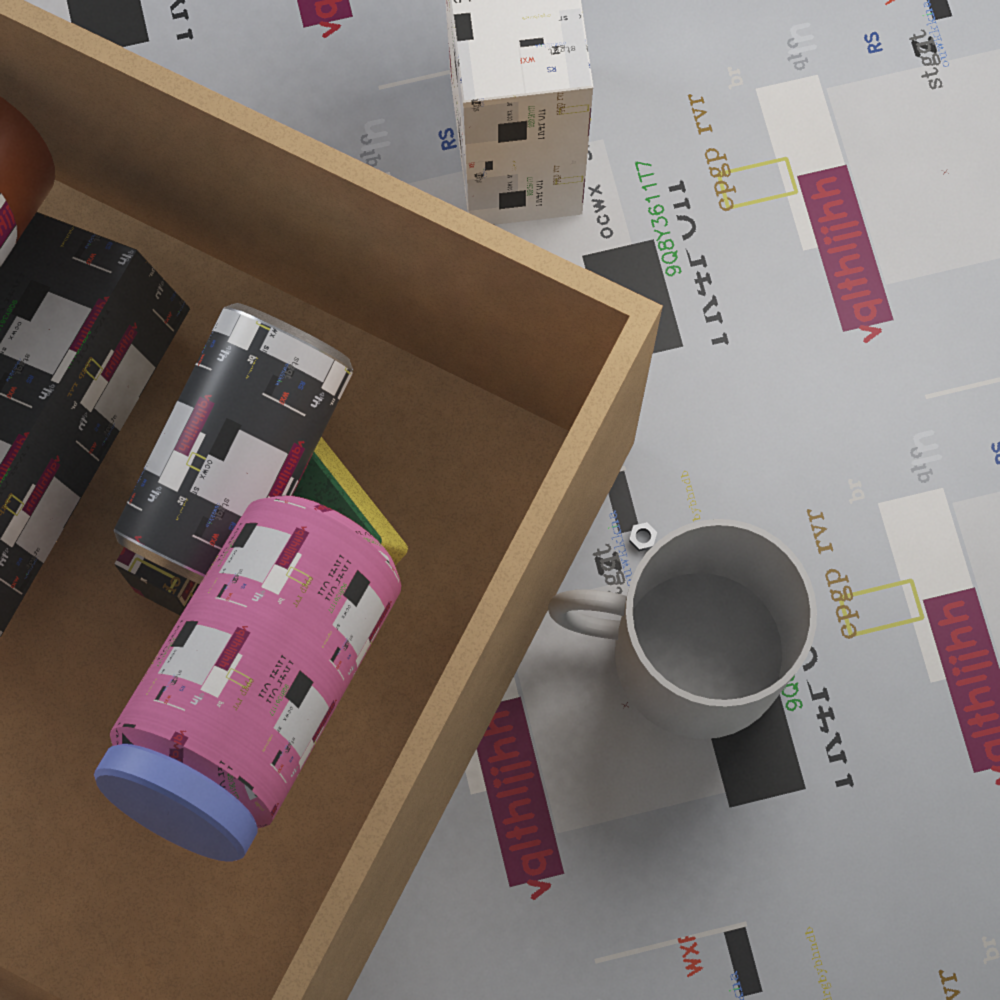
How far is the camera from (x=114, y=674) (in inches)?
43.31

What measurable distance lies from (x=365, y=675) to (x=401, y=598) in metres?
0.045

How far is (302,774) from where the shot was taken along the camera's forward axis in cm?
108.7

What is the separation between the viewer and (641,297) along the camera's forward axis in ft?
3.018

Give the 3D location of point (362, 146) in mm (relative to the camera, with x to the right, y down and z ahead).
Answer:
(-76, -196, 1175)

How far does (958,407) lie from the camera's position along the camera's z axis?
3.727ft

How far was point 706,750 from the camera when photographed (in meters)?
1.092

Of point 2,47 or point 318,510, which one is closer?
point 318,510

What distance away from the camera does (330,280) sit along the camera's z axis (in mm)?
1089

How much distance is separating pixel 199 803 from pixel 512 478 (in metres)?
0.331

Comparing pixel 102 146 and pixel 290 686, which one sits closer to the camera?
pixel 290 686

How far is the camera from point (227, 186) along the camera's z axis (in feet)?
3.370

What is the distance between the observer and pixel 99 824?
1.081 metres

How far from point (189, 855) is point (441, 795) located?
14.5 cm

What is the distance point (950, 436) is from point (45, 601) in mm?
486

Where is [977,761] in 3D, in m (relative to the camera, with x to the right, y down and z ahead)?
(0.245, 0.134, 1.090)
